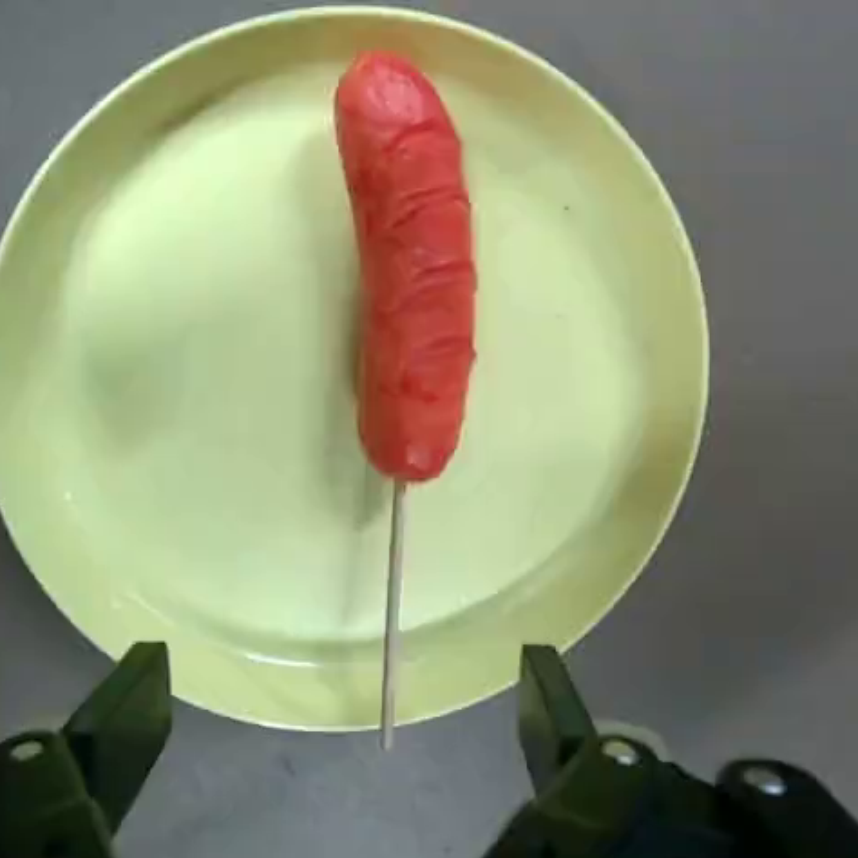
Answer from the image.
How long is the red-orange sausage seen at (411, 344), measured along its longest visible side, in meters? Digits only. 0.096
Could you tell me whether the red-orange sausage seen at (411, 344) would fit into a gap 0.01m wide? No.
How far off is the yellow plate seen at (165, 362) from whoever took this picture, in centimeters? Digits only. 18.0
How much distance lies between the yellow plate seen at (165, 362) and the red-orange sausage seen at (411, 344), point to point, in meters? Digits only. 0.065
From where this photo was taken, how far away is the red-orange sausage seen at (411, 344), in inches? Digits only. 6.4
